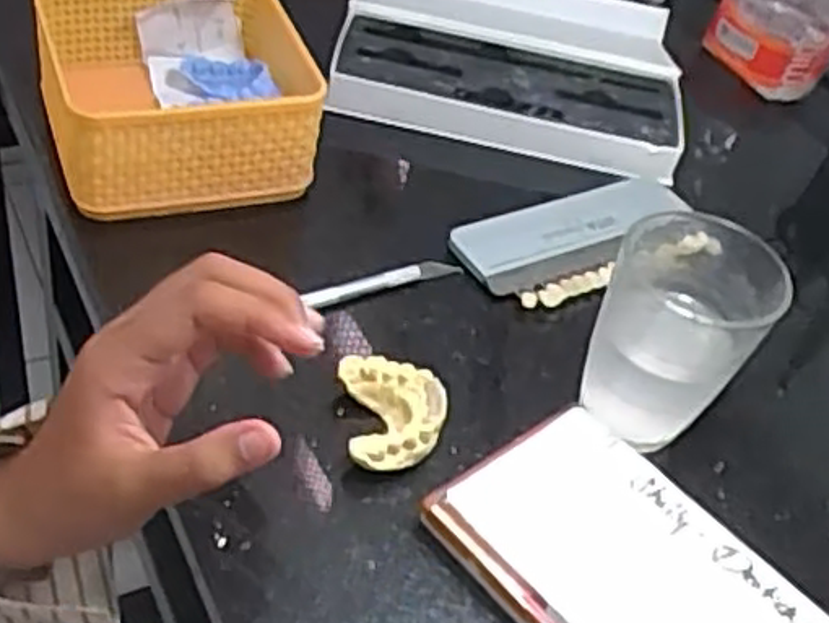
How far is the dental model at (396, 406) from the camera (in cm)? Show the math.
Edges: (382, 355), (382, 473)
True size ~ 5.1 cm
Size in the image = 473 - 355 = 118 px
Focal length ~ 1010 px
Distance from the camera = focal length * true size / size in the image = 1010 * 5.1 / 118 = 43.7 cm
